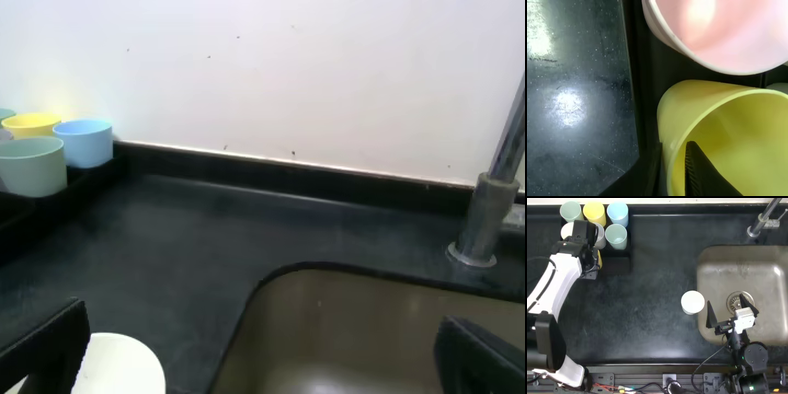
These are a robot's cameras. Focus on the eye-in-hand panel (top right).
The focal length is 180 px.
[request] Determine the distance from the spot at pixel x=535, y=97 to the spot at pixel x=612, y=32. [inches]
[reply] 2.9in
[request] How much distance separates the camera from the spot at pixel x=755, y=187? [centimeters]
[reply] 10.9cm
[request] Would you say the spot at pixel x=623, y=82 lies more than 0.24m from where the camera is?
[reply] No
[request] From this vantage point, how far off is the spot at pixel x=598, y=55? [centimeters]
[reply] 13.4cm
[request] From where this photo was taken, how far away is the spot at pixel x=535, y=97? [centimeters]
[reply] 13.2cm
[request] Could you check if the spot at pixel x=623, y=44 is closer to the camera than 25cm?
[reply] Yes
